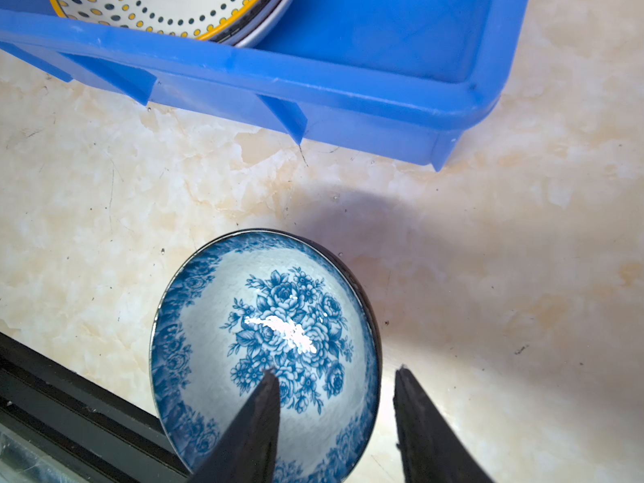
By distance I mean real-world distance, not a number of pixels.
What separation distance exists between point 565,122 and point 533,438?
0.183 m

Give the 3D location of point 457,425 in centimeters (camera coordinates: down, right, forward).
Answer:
(10.7, 8.6, 17.1)

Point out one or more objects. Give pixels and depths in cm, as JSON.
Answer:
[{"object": "blue floral bowl", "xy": [270, 318], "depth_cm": 17.3}]

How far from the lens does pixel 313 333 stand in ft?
0.559

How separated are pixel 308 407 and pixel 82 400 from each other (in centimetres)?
21.8

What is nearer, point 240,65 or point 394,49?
point 240,65

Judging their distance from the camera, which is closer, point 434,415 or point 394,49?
point 434,415

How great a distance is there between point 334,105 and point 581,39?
18.6 cm

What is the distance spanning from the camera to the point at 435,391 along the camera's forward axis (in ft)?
0.577

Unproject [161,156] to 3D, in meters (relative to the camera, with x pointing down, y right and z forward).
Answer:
(-0.071, -0.142, 0.248)

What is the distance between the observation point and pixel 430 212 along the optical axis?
18.3cm

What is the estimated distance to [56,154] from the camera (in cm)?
28.4

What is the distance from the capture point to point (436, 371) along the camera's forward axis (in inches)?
6.94

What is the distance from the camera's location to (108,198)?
261 millimetres

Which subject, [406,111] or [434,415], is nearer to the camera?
[434,415]

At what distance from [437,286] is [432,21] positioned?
0.577 feet

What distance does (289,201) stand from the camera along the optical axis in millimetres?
212

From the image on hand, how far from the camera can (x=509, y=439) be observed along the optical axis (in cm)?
16.3
